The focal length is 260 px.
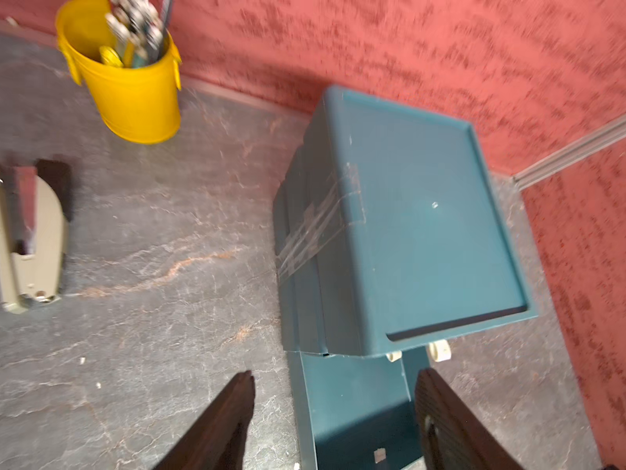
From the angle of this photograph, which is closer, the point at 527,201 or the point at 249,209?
the point at 249,209

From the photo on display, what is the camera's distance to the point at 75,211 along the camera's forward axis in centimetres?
33.3

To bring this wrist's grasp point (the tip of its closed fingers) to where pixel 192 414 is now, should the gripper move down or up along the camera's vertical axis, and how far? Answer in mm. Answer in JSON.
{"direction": "down", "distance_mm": 138}

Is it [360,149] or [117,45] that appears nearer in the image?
[360,149]

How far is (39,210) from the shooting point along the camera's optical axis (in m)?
0.299

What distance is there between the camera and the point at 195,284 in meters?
0.349

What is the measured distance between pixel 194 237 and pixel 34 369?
0.609ft

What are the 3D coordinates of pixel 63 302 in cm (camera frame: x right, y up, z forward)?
(-26.3, -6.7, 30.3)

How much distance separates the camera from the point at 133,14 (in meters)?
0.234

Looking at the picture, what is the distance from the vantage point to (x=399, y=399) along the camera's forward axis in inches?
15.34

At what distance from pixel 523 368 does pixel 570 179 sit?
48.0cm

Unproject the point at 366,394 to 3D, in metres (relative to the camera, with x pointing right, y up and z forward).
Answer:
(0.078, -0.215, 0.375)

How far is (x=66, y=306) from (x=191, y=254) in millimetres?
126

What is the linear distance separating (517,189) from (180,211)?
2.669ft

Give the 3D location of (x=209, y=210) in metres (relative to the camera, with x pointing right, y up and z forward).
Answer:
(-0.144, 0.033, 0.386)

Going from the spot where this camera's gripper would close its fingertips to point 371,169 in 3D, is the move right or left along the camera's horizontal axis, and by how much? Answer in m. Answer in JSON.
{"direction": "right", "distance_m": 0.041}

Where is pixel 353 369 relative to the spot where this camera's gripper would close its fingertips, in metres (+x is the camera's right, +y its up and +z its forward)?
(0.051, -0.133, 0.284)

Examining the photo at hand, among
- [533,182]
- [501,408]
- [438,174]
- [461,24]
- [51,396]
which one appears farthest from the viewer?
[533,182]

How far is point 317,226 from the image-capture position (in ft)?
0.789

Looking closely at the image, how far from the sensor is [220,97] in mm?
448

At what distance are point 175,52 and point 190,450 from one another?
1.269 feet

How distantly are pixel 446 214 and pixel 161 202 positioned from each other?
1.146ft

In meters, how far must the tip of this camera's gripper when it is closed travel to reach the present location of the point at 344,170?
0.146

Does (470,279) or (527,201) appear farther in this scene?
(527,201)

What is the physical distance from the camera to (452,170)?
25.2 cm

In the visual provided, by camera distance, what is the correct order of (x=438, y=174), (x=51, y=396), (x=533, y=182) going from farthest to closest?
(x=533, y=182) → (x=51, y=396) → (x=438, y=174)

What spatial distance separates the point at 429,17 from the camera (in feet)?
1.187
